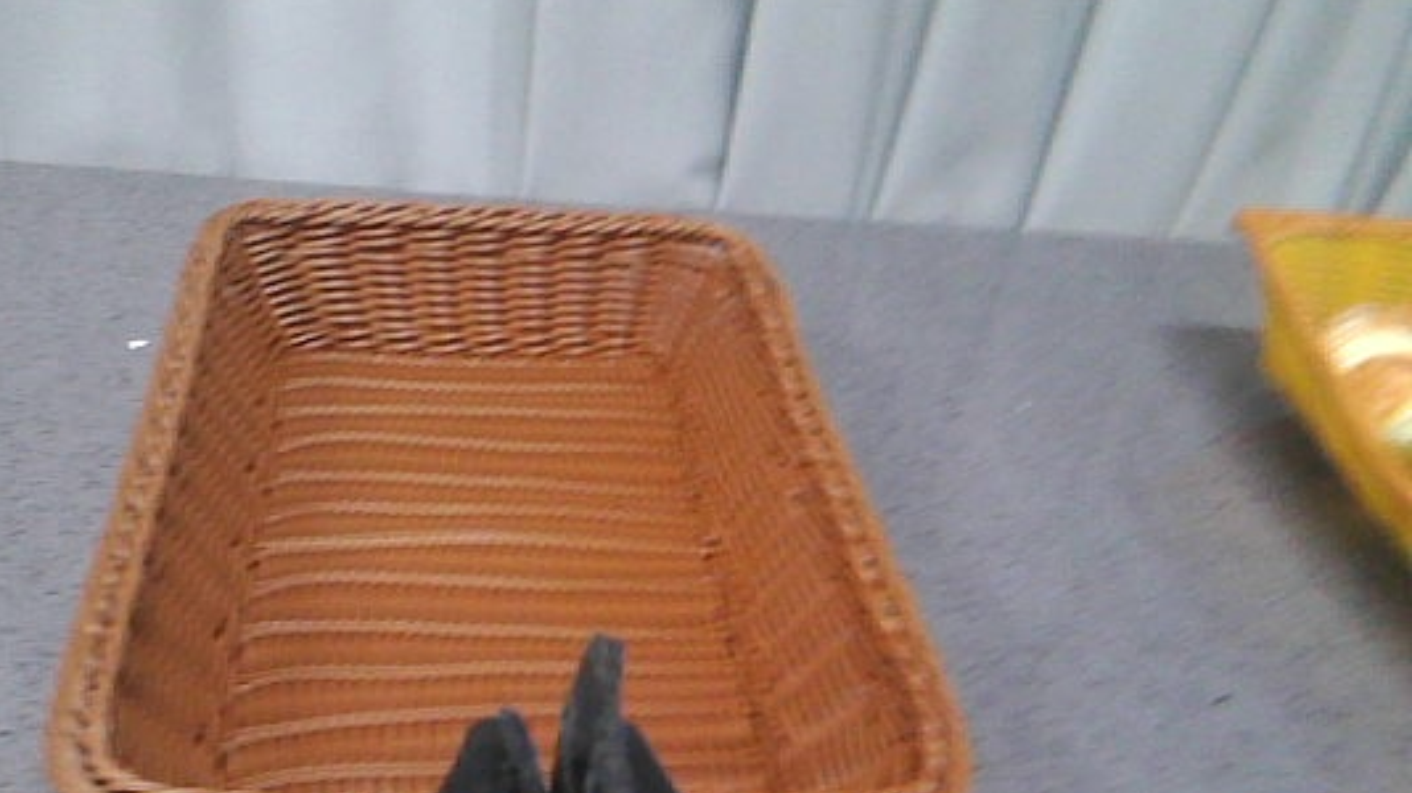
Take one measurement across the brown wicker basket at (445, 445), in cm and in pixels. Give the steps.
Physical size ≈ 24.3 cm
Edges: (101, 543), (887, 543)
Size in pixels = 887 - 101 = 786 px
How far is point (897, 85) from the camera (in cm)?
72.4
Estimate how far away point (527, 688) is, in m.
0.426
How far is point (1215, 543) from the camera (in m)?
0.550
